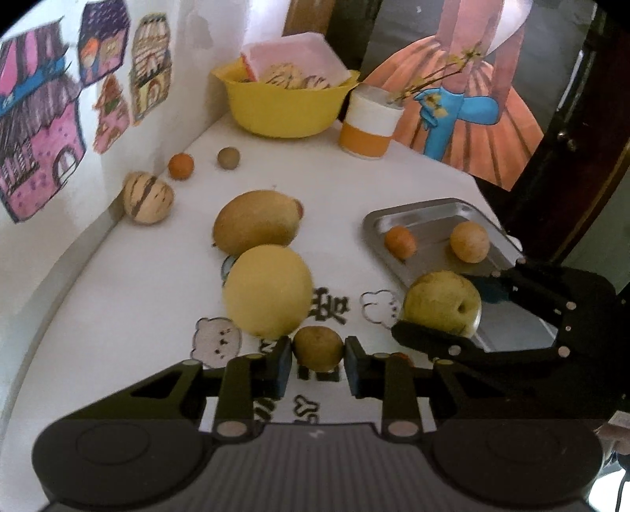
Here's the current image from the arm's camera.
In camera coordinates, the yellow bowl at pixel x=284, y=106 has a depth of 0.330 meters.
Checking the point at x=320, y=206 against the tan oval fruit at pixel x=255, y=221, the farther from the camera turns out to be the point at x=320, y=206.
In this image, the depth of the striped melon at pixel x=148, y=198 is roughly 0.205 meters.
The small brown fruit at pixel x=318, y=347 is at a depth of 0.134 meters.
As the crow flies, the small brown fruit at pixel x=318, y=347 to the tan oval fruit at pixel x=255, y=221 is 0.106 meters.
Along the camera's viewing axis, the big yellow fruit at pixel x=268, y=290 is 0.160 meters out.
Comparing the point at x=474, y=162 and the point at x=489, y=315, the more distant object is the point at x=474, y=162.
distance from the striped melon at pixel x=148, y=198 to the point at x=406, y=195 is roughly 0.313 meters
